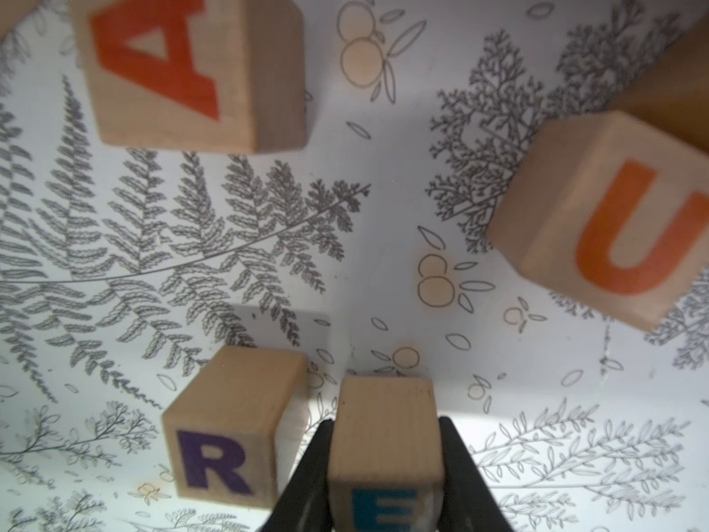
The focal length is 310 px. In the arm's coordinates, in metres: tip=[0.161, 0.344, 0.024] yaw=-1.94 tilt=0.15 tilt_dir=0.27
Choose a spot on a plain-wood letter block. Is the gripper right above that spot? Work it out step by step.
Plain-wood letter block: at (621, 208)
Spot straight below the gripper: (383, 435)
Error right in the image: about 0.042 m
Error up in the image: about 0.070 m
Image right, in the arm's axes = (cos(yaw), sin(yaw)) = (cos(-1.94), sin(-1.94)) = (-0.361, -0.933)
Image up, in the arm's axes = (-sin(yaw), cos(yaw)) = (0.933, -0.361)
Move = error right * image right + error up * image up = 0.042 * (-0.361, -0.933) + 0.070 * (0.933, -0.361) = (0.050, -0.064) m
Target = tip + move = (0.161, 0.344) + (0.050, -0.064) = (0.211, 0.280) m
Distance to move = sqrt(0.050^2 + (-0.064)^2) = 0.081 m
Lined up (within 0.02 m)? 0.081 >= 0.02, so no
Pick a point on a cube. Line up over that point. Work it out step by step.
Cube: at (384, 453)
Spot straight below the gripper: (383, 435)
Error right in the image: about 0.001 m
Error up in the image: about 0.010 m (as if seen from straight overhead; perspective puts the point's pixel below the landing spot)
Image right, in the arm's axes = (cos(yaw), sin(yaw)) = (cos(-1.94), sin(-1.94)) = (-0.361, -0.933)
Image up, in the arm's axes = (-sin(yaw), cos(yaw)) = (0.933, -0.361)
Move = error right * image right + error up * image up = 0.001 * (-0.361, -0.933) + 0.010 * (0.933, -0.361) = (0.009, -0.005) m
Target = tip + move = (0.161, 0.344) + (0.009, -0.005) = (0.170, 0.339) m
Distance to move = sqrt(0.009^2 + (-0.005)^2) = 0.010 m
Already lined up (within 0.02 m)? 0.010 < 0.02, so yes
